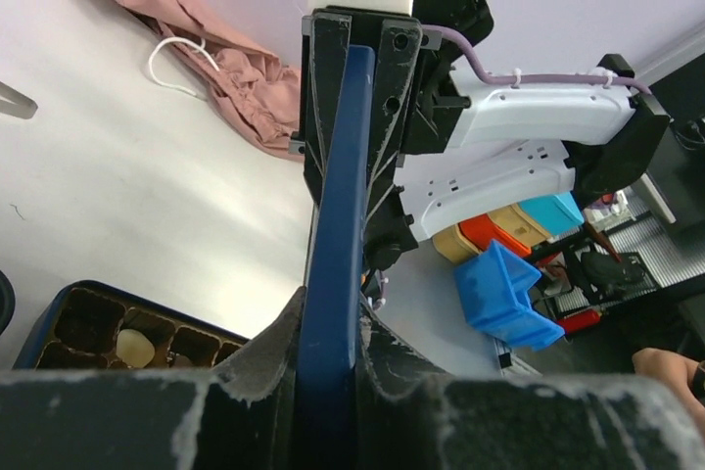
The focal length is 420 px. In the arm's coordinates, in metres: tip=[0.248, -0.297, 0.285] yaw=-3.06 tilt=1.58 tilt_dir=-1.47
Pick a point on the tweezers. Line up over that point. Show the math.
Tweezers: pixel (22, 108)
Where the gripper would land: (83, 448)
Error right in the image ≈ -0.159 m
Error up in the image ≈ 0.274 m
Image right, in the arm's axes = (cos(yaw), sin(yaw)) = (cos(-3.06), sin(-3.06)) = (-0.997, -0.082)
Image up, in the arm's axes = (-sin(yaw), cos(yaw)) = (0.082, -0.997)
Move = error right × image right + error up × image up = -0.159 × (-0.997, -0.082) + 0.274 × (0.082, -0.997) = (0.181, -0.260) m
New position = tip + move = (0.248, -0.297) + (0.181, -0.260) = (0.429, -0.557) m
Distance to move = √(0.181² + (-0.260)²) = 0.317 m
Lined up to begin with (within 0.02 m)? 0.317 ≥ 0.02, so no
